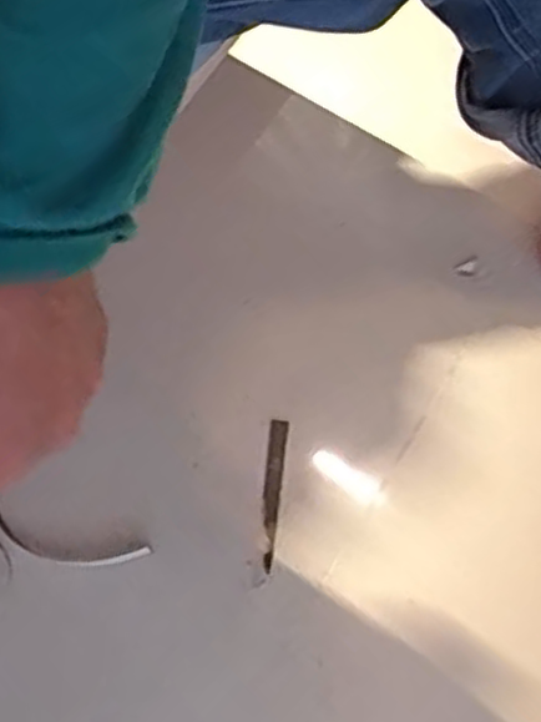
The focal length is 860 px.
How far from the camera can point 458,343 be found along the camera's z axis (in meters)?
0.720

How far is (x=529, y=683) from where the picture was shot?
26.29 inches

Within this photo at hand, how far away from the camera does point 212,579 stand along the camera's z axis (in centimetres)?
69.5

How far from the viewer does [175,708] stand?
2.226ft

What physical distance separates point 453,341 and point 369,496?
0.466 feet

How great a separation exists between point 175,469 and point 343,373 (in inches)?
6.16

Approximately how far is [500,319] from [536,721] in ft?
0.938

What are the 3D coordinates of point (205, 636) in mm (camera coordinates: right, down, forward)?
(-49, 197, 685)

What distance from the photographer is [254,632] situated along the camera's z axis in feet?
2.246

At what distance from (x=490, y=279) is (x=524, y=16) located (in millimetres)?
362

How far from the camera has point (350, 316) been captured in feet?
2.412

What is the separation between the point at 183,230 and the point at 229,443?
18.6 centimetres

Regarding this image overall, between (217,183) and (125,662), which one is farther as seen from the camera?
(217,183)

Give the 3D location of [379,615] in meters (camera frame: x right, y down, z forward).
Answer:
(0.080, 0.181, 0.683)

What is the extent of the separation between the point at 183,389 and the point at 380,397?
0.532ft

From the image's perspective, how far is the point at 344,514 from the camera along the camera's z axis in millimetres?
700

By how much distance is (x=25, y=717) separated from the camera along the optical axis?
27.03 inches

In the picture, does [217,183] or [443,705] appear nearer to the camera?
[443,705]

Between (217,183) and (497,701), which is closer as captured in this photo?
(497,701)

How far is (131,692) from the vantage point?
0.684 m

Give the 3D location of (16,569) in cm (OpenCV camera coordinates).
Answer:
(-19.6, 15.5, 70.0)
